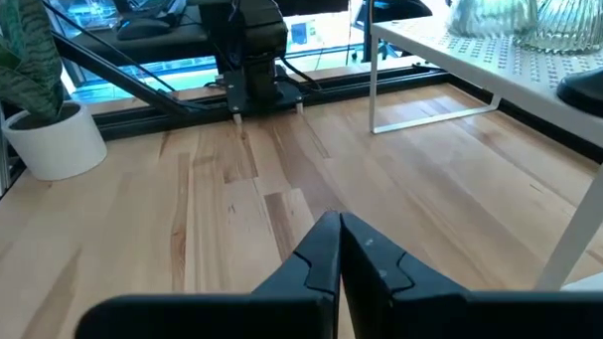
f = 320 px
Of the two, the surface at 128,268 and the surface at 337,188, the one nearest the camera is the surface at 128,268.
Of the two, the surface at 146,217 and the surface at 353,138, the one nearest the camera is the surface at 146,217.
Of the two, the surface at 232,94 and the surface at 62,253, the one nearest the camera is the surface at 62,253.
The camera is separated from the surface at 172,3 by 92.5 centimetres.
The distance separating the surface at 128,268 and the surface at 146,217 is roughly 7.2 centimetres.
